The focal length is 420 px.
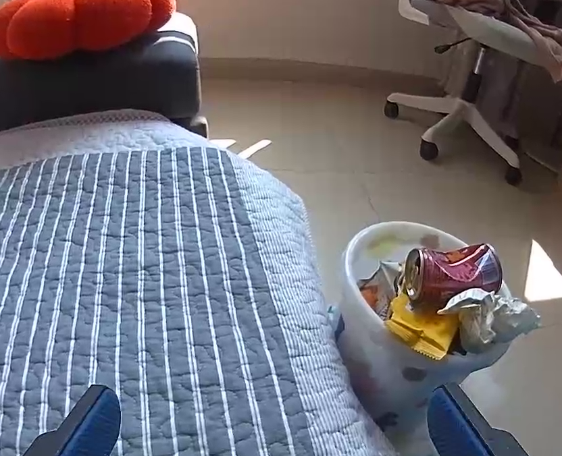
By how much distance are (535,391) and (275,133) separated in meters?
1.020

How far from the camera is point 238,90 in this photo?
1574 millimetres

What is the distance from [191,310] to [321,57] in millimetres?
1596

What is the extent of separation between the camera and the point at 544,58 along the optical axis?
3.209 ft

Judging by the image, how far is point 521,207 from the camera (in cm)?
115.8

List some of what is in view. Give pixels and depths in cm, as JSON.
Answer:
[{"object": "office chair", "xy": [471, 87], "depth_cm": 133.8}, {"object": "white bin", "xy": [381, 375], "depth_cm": 35.6}, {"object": "crushed red can", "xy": [455, 274], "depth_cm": 35.0}, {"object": "silvery wrapper", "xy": [496, 318], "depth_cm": 31.8}, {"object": "yellow wrapper", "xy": [421, 331], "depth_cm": 31.7}]

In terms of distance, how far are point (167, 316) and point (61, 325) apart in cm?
10.3

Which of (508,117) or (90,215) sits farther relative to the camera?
(508,117)

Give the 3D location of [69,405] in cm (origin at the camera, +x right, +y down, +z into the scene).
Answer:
(-16.9, 13.7, 27.8)

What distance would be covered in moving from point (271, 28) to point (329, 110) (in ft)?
1.533

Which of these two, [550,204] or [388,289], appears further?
[550,204]

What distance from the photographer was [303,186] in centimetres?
106.8

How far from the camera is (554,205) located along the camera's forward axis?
121.3 cm

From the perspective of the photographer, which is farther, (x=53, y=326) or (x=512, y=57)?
(x=512, y=57)

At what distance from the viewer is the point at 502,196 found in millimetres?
1187

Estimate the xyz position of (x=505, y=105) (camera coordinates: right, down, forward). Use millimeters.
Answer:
(958, -550, 1556)

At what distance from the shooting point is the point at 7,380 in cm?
28.4

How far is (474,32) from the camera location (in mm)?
1010
